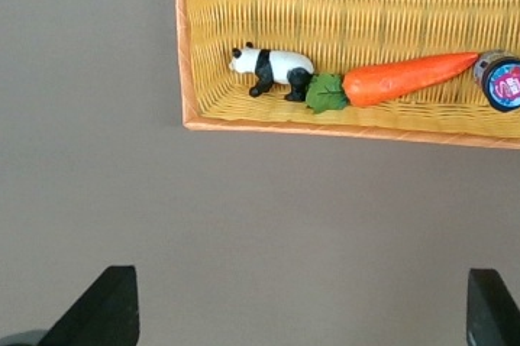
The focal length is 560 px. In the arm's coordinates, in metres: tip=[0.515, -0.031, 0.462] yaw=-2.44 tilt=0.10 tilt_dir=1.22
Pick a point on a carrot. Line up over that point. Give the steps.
Carrot: pixel (370, 84)
Going straight down, the gripper lands at: (365, 91)
Offset right in the picture ≈ 0.004 m
Offset up in the picture ≈ 0.008 m
Picture right, in the arm's axes = (cos(yaw), sin(yaw)) = (cos(-2.44), sin(-2.44)) = (-0.764, -0.645)
Picture up, in the arm's axes = (-sin(yaw), cos(yaw)) = (0.645, -0.764)
Move = offset right * picture right + offset up * picture up = 0.004 * (-0.764, -0.645) + 0.008 * (0.645, -0.764) = (0.002, -0.009) m
New position = tip + move = (0.515, -0.031) + (0.002, -0.009) = (0.517, -0.040) m
Length of the move = sqrt(0.002^2 + (-0.009)^2) = 0.009 m
Lined up to begin with (within 0.02 m)? 0.009 < 0.02, so yes
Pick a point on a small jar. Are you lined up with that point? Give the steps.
Small jar: pixel (504, 77)
Going straight down, the gripper lands at: (365, 91)
Offset right in the picture ≈ 0.132 m
Offset up in the picture ≈ 0.021 m
Picture right, in the arm's axes = (cos(yaw), sin(yaw)) = (cos(-2.44), sin(-2.44)) = (-0.764, -0.645)
Picture up, in the arm's axes = (-sin(yaw), cos(yaw)) = (0.645, -0.764)
Move = offset right * picture right + offset up * picture up = 0.132 * (-0.764, -0.645) + 0.021 * (0.645, -0.764) = (-0.087, -0.101) m
New position = tip + move = (0.515, -0.031) + (-0.087, -0.101) = (0.428, -0.132) m
Length of the move = sqrt((-0.087)^2 + (-0.101)^2) = 0.133 m
Lined up (within 0.02 m)? 0.133 >= 0.02, so no
